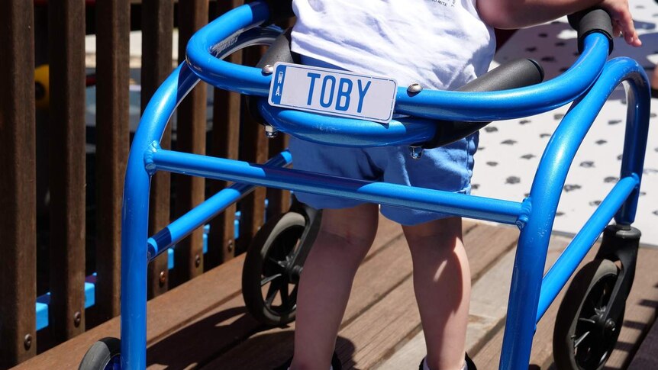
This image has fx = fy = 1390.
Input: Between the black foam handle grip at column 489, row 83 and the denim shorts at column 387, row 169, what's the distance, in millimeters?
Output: My estimate is 216 mm.
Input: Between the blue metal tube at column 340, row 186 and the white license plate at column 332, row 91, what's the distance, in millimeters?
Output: My estimate is 114 mm.
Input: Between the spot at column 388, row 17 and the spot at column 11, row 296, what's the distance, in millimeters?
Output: My estimate is 755 mm.
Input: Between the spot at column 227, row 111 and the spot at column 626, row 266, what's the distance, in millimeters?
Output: My estimate is 789 mm.
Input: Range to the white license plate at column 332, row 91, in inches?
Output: Looks like 64.6 in.
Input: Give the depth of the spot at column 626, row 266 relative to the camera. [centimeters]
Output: It's 210.6 cm away.
